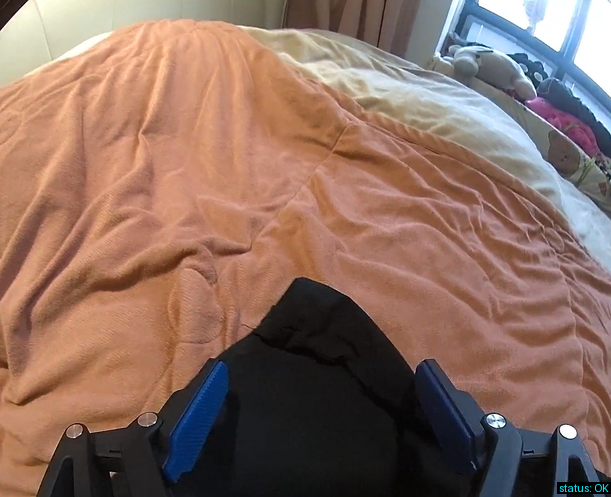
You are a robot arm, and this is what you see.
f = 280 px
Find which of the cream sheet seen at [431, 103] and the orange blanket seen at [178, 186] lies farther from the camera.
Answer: The cream sheet.
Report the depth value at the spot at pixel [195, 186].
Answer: Roughly 25.2 centimeters.
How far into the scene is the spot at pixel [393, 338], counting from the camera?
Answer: Roughly 18.1 centimeters.
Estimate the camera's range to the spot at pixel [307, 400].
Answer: Roughly 12.6 centimeters.
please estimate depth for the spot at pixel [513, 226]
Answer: Roughly 32.2 centimeters.
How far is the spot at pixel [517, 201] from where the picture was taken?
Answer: Roughly 35.5 centimeters.
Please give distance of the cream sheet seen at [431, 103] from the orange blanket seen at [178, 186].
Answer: Roughly 48.2 centimeters.
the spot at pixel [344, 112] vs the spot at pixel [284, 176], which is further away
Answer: The spot at pixel [344, 112].
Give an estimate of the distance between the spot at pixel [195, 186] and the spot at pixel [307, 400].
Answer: Roughly 21.3 centimeters.
